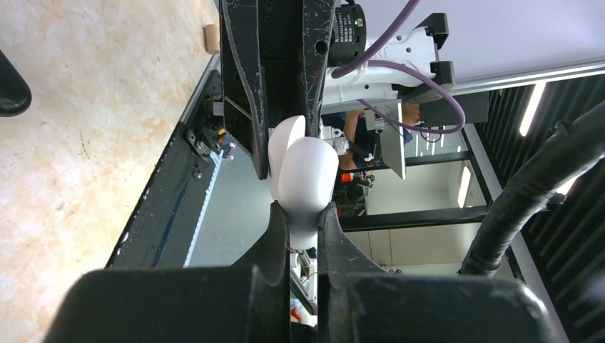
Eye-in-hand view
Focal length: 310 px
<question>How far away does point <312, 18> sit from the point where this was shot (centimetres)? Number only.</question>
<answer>18.6</answer>
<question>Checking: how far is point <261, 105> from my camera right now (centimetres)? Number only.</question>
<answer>17.1</answer>
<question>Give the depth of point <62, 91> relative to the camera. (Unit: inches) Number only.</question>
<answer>12.0</answer>
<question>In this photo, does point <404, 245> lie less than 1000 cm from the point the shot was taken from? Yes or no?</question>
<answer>yes</answer>
